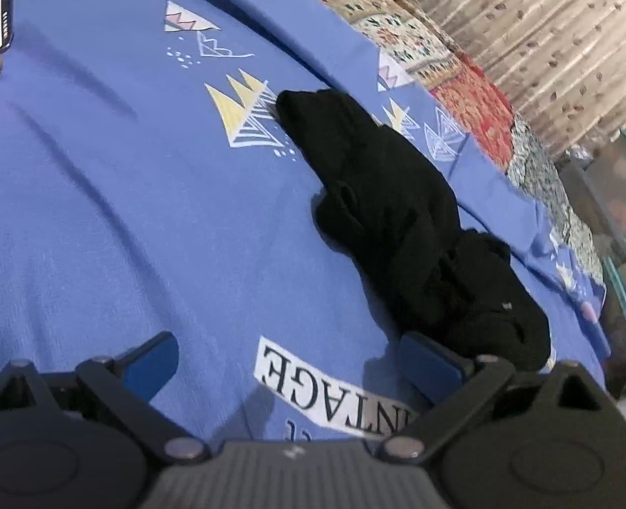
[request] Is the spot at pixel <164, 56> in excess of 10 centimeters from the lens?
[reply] yes
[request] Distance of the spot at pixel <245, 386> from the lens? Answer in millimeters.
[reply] 195 millimeters
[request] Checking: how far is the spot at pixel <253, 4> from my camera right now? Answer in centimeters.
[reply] 44.6 centimeters
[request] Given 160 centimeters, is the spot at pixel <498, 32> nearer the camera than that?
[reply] yes
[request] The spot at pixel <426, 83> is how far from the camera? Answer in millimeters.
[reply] 589 millimeters
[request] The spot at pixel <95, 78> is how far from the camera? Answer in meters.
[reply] 0.229 meters
